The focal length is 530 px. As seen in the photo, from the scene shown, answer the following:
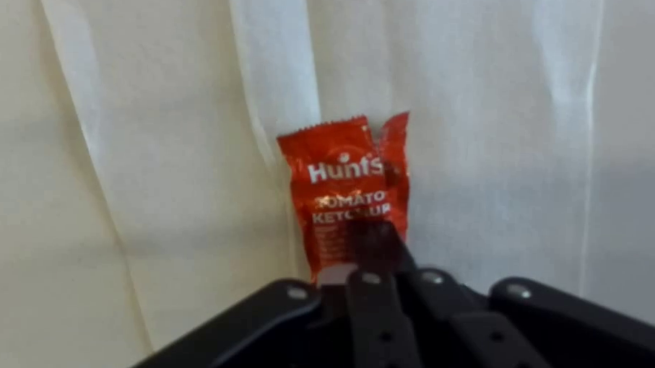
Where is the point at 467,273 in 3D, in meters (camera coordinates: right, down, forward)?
(0.049, 0.032, 0.192)

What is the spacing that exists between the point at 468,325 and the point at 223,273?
102 mm

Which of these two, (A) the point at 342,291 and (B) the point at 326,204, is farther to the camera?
(B) the point at 326,204

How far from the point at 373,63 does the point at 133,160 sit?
0.080 m

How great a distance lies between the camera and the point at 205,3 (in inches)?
5.74

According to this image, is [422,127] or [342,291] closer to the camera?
[342,291]

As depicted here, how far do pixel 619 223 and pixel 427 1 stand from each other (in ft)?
0.336

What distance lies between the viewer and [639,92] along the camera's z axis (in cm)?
17.0

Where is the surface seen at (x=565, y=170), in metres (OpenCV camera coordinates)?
(0.076, -0.004, 0.179)

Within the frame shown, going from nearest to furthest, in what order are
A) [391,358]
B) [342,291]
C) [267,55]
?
[391,358] → [342,291] → [267,55]

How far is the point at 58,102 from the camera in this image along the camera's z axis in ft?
0.501

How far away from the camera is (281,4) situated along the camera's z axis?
0.486 feet

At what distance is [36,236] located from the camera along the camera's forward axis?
170 mm

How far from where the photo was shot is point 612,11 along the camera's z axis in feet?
0.521

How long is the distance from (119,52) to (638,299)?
19.8cm

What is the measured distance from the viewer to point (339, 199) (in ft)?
0.526

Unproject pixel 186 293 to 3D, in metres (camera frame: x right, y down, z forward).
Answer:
(-0.050, 0.039, 0.185)

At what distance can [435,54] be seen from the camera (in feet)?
0.520

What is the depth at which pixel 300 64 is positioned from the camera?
15.6cm

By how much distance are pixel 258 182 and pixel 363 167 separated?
35mm

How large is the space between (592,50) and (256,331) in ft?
0.420

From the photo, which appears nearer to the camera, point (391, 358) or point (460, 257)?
point (391, 358)

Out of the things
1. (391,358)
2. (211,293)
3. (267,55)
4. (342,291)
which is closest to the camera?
(391,358)
